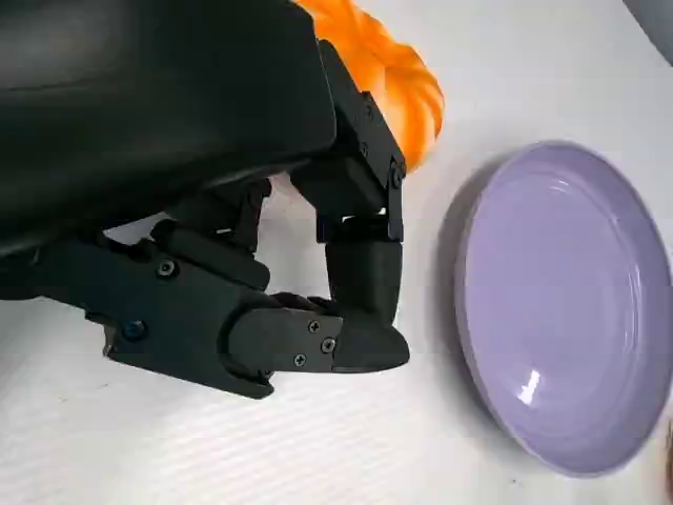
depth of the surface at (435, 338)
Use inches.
about 9.0 inches
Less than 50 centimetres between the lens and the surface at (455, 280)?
yes
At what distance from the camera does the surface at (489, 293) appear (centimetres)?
about 24.7 centimetres
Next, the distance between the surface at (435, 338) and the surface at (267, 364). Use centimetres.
about 15.3 centimetres
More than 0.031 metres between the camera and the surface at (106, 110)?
yes
